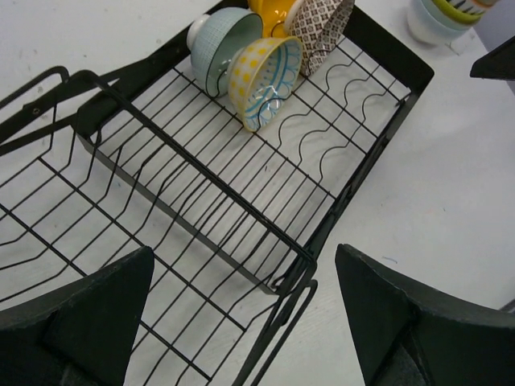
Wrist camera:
How far off is the dish rack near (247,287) from whoever took this picture? Tell me briefly.
Answer:
Looks like 0.369 metres.
If the gripper moves 0.1 metres in the direction it points, is it still short of the yellow-and-blue patterned bowl near (253,63), or not?
Answer:
Yep.
